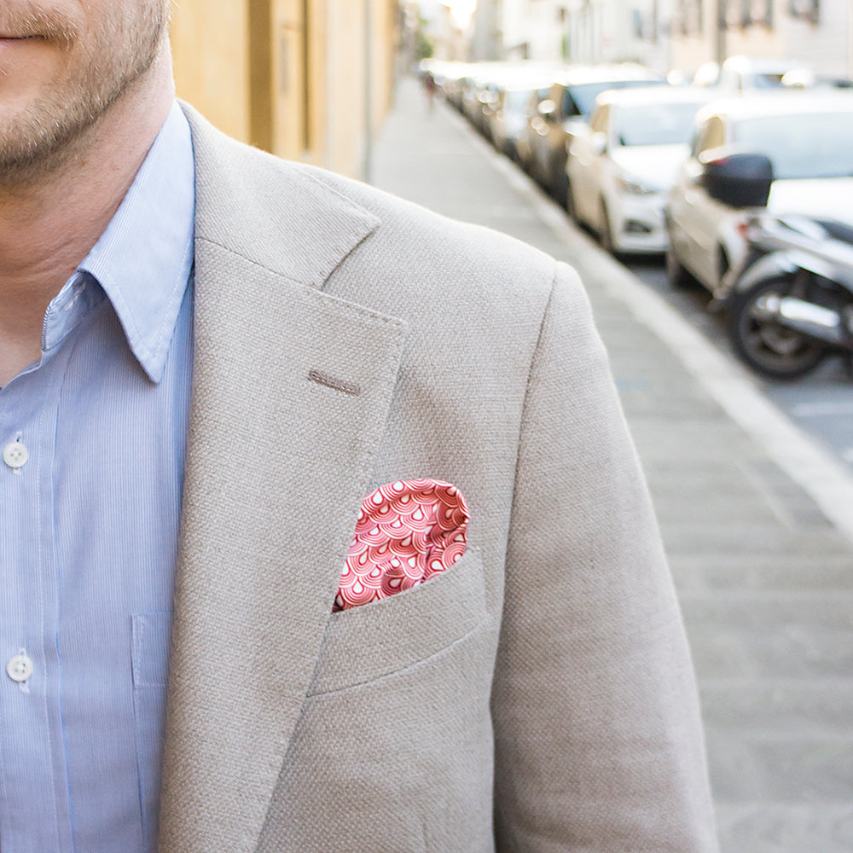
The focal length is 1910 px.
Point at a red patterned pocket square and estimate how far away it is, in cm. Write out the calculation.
Position in the image: (403, 539)
Edge pixels: (333, 609), (457, 490)
Size in pixels = √((457 - 333)² + (609 - 490)²) = 172 px
Actual size ≈ 7.3 cm
Depth = focal length · actual size / size in pixels = 1910 · 7.3 / 172 = 81.1 cm
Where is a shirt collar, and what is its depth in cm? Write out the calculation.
Position in the image: (148, 248)
Edge pixels: (148, 376), (174, 105)
Size in pixels = √((174 - 148)² + (376 - 105)²) = 272 px
Actual size ≈ 11.9 cm
Depth = focal length · actual size / size in pixels = 1910 · 11.9 / 272 = 83.6 cm
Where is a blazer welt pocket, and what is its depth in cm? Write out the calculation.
Position in the image: (402, 627)
Edge pixels: (308, 692), (484, 581)
Size in pixels = √((484 - 308)² + (692 - 581)²) = 208 px
Actual size ≈ 8.7 cm
Depth = focal length · actual size / size in pixels = 1910 · 8.7 / 208 = 79.9 cm
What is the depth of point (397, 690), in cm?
79.7
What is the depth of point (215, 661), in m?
0.78
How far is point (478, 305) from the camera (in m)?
0.84
